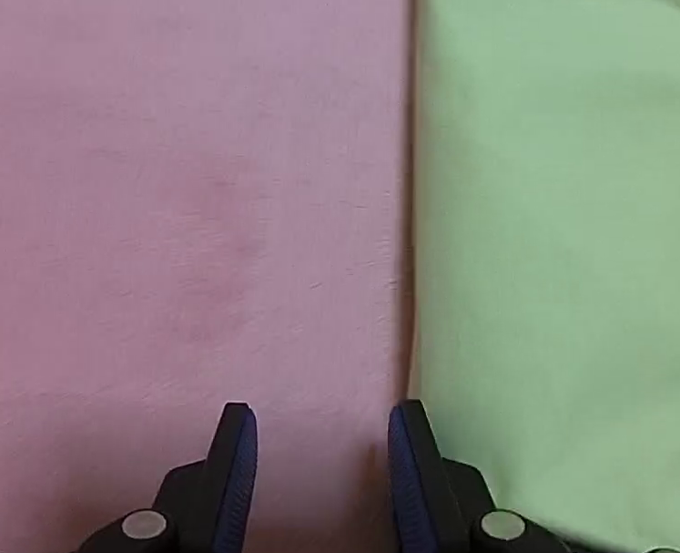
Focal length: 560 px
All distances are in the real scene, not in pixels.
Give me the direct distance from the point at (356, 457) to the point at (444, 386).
30 mm
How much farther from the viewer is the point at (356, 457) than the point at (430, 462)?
40 mm
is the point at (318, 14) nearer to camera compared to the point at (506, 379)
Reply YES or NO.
NO
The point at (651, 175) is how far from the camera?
156 mm
